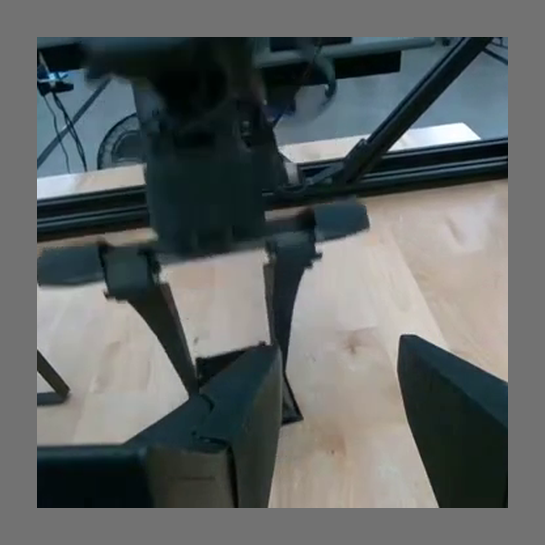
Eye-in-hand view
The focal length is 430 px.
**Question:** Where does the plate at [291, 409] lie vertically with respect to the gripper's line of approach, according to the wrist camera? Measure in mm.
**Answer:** You need 131 mm down.

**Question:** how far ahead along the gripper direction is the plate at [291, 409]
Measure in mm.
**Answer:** 147 mm along the approach axis.

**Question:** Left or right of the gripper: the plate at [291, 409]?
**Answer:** Left, that's it.

